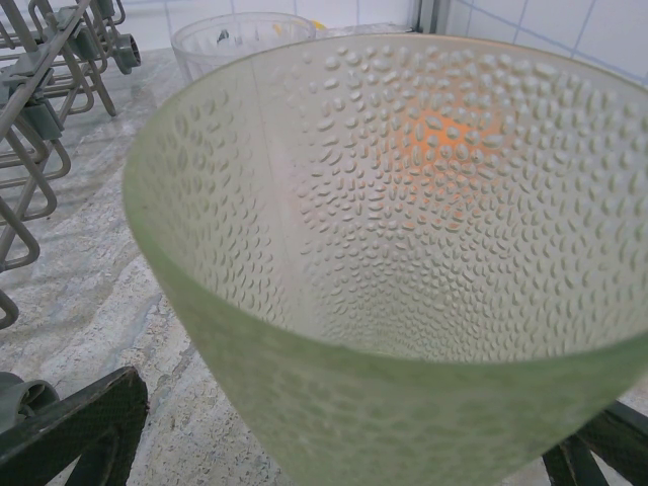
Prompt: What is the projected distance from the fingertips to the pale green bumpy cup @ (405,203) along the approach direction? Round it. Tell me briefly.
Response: Around 2 inches to go.

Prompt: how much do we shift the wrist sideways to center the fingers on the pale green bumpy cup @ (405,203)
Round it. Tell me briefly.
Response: Maybe 1 inch to the right.

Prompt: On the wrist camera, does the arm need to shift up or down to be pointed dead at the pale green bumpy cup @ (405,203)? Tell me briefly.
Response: Shift up.

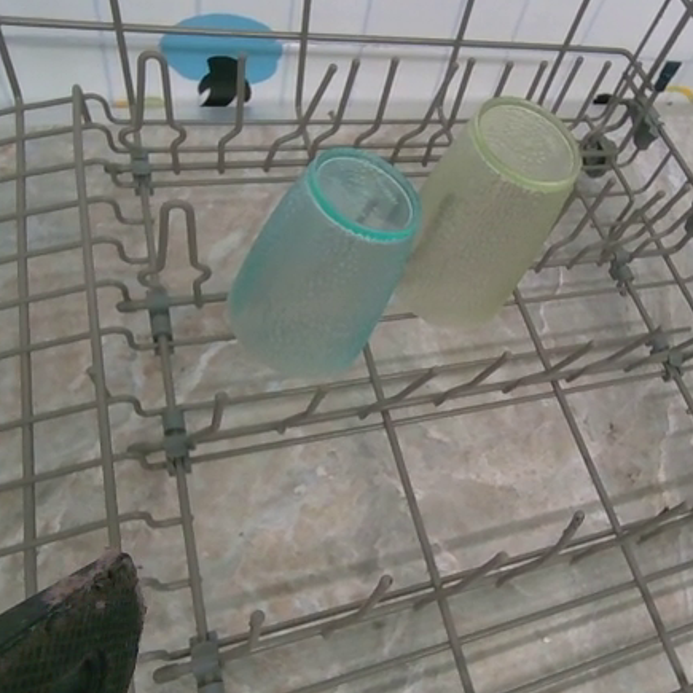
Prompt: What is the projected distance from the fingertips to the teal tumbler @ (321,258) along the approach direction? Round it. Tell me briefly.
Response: Around 8 inches to go.

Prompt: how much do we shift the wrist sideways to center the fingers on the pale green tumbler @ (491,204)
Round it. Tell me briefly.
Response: Maybe 1 inch to the right.

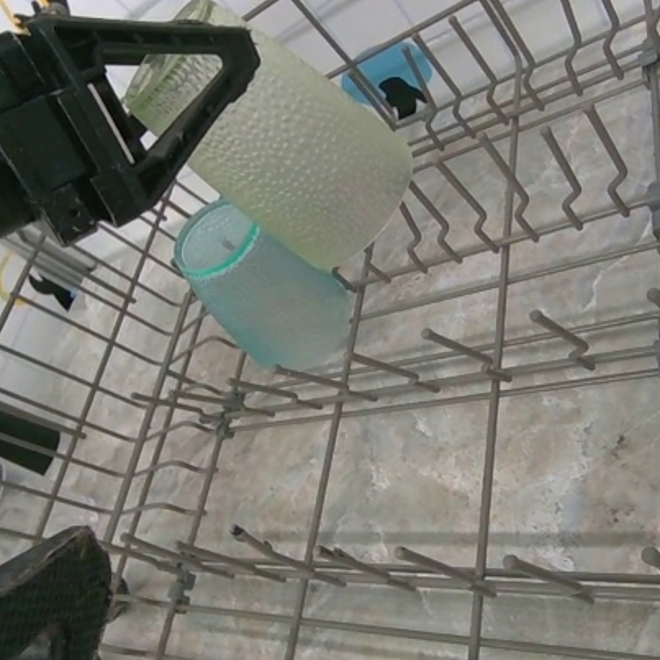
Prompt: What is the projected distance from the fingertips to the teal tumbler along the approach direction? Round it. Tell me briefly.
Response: Around 10 inches to go.

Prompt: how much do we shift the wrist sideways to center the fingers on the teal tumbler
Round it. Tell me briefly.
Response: Maybe 3 inches to the left.

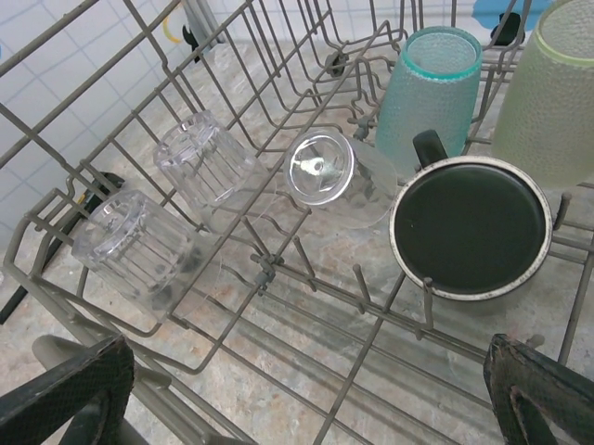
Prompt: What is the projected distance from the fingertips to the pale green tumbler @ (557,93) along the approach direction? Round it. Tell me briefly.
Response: Around 6 inches to go.

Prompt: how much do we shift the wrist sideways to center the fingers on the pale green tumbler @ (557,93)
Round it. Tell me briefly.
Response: Maybe 6 inches to the right.

